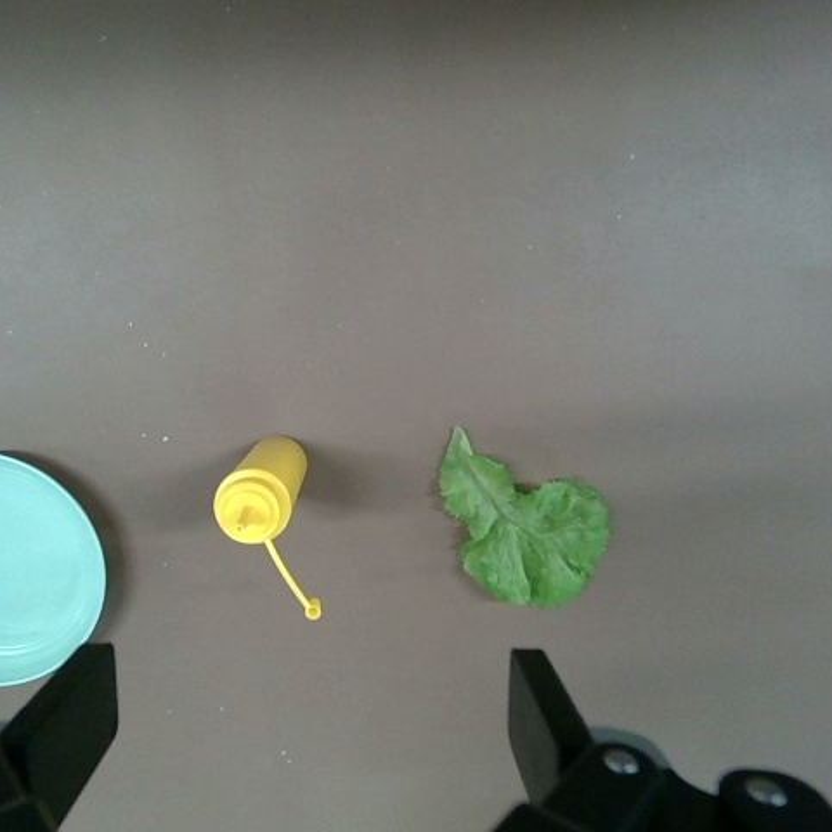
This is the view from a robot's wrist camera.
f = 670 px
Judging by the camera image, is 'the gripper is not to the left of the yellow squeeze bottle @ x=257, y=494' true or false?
true
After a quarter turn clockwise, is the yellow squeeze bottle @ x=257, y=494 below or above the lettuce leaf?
above
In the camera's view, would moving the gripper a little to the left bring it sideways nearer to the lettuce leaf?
no
